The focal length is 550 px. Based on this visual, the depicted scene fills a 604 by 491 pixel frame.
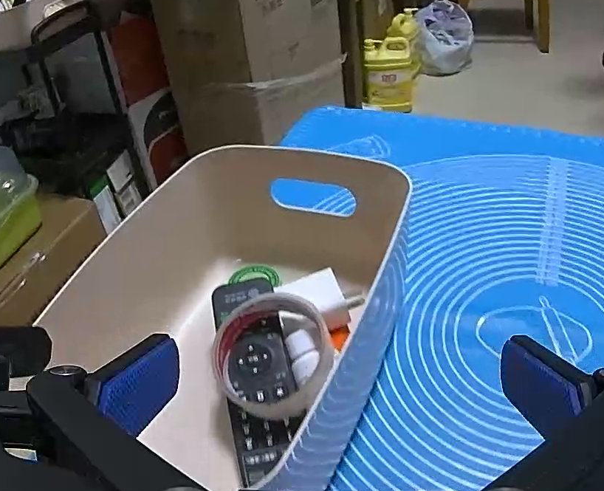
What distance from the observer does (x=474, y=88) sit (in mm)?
1756

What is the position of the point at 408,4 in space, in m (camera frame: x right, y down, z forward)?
(0.385, -0.891, 1.881)

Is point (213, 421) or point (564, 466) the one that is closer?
point (564, 466)

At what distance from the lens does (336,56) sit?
1359 mm

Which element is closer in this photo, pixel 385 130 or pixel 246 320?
pixel 246 320

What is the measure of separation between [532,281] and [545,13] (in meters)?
1.805

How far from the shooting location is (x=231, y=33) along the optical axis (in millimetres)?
1041

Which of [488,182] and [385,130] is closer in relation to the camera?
[488,182]

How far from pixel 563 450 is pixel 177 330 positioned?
0.436 meters

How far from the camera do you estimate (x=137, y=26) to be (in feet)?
3.705

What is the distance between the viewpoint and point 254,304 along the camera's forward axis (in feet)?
1.295

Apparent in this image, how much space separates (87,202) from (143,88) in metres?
0.301

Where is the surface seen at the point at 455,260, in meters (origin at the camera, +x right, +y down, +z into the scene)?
(0.143, 0.015, 0.505)

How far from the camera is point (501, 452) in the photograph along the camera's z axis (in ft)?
1.150

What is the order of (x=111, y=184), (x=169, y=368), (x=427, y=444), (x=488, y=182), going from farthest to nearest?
(x=111, y=184), (x=488, y=182), (x=427, y=444), (x=169, y=368)

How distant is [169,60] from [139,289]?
87.7cm

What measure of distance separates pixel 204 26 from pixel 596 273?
899 millimetres

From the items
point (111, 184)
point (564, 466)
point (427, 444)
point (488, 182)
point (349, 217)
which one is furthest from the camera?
point (111, 184)

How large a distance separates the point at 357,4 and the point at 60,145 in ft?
3.164

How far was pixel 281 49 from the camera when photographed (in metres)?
1.143

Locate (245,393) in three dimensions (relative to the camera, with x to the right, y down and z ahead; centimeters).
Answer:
(-4.1, 10.4, 37.8)

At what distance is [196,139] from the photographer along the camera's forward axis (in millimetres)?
1292

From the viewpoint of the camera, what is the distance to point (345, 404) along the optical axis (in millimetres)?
321
